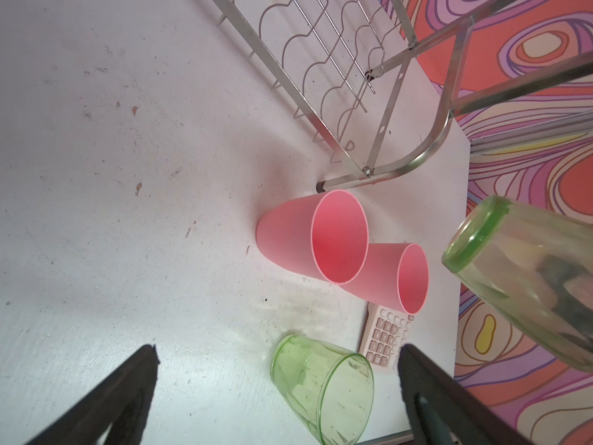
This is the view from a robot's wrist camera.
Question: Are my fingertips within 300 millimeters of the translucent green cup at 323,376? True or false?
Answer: True.

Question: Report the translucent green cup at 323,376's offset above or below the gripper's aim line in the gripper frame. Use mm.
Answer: Down 137 millimeters.

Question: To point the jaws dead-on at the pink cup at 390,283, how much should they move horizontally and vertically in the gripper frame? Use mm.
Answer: Right 132 millimeters, down 101 millimeters.

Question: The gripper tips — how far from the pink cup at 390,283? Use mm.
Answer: ~230 millimeters.

